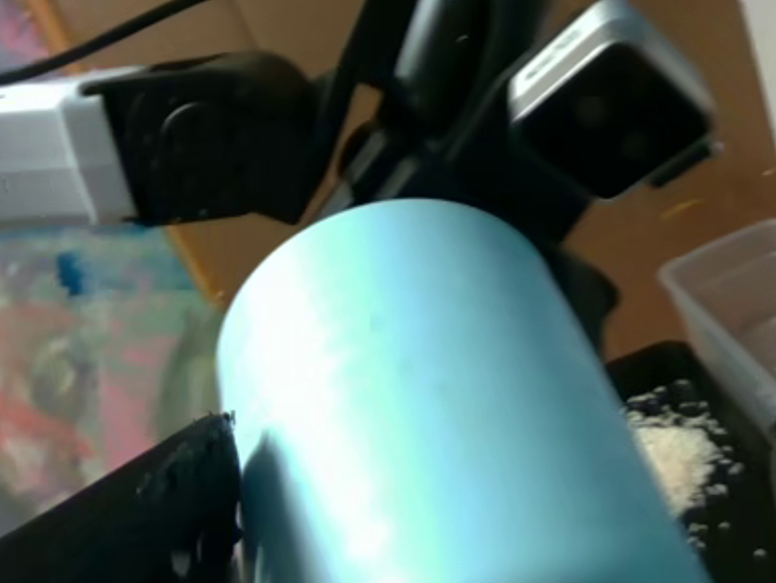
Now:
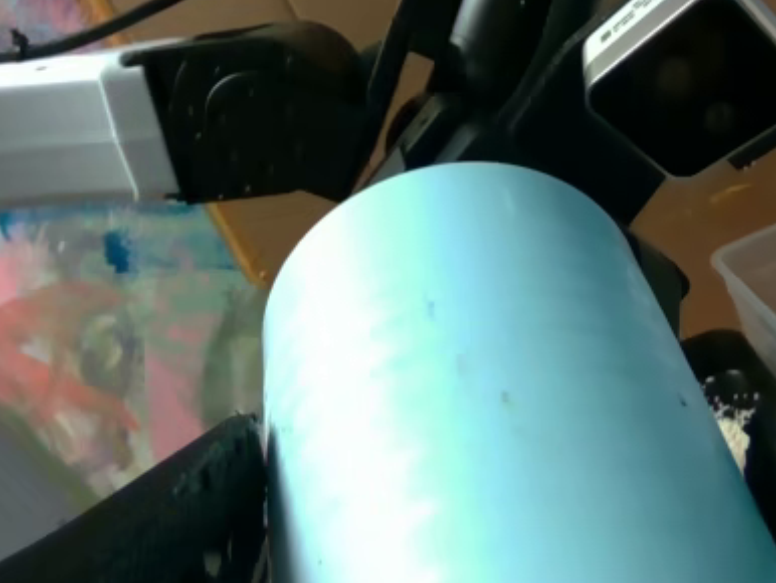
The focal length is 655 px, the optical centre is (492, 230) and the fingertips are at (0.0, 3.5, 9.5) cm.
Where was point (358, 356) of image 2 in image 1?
[316, 364]
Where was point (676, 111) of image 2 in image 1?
[595, 141]
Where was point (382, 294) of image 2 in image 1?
[336, 312]
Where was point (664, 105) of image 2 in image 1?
[586, 135]
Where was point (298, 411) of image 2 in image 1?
[262, 415]
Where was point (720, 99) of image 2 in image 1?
[635, 130]
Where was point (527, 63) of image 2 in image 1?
[466, 94]
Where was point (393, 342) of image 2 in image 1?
[346, 353]
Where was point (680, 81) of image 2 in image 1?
[596, 116]
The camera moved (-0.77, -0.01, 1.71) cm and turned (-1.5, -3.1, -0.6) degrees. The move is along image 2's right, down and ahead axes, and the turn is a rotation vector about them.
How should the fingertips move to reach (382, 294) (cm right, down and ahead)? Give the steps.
In image 1: (336, 312)
Lens distortion: small
Corrected for the turn = (336, 312) rotated by (1.5, 3.1, 0.6) degrees = (373, 292)
Disparity in x = 373 - 382 = -9 px, too small to triangulate
Depth by eye ~ 8.9 cm
Right of the camera = (x - centre x) * depth / focal length = (382 - 492) * 8.9 / 655 = -1.5 cm
Down from the camera = (y - centre y) * depth / focal length = (294 - 230) * 8.9 / 655 = 0.9 cm
Offset = (right, down, depth) - fingertips = (-1.5, 0.9, 8.9) - (0.0, 3.5, 9.5) = (-1.5, -2.6, -0.6) cm
Would closing now pinch that exact spot? no
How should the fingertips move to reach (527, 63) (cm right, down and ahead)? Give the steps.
In image 1: (466, 94)
Lens distortion: small
Corrected for the turn = (466, 94) rotated by (1.5, 3.1, 0.6) degrees = (503, 76)
Disparity in x = 503 - 527 = -24 px
Pixels from centre = 503 - 492 = 11 px
Depth = (focal length * move right - pixels from centre * move ahead) / disparity = (655 * (-0.77) - 11 * 1.71) / (-24) = (-504.35 - 18.81) / (-24) = -523.16 / (-24) = 21.8 cm
Right of the camera = (x - centre x) * depth / focal length = (527 - 492) * 21.8 / 655 = 1.2 cm
Down from the camera = (y - centre y) * depth / focal length = (63 - 230) * 21.8 / 655 = -5.6 cm
Offset = (right, down, depth) - fingertips = (1.2, -5.6, 21.8) - (0.0, 3.5, 9.5) = (1.2, -9.1, 12.3) cm
Would closing now pinch that exact spot? no
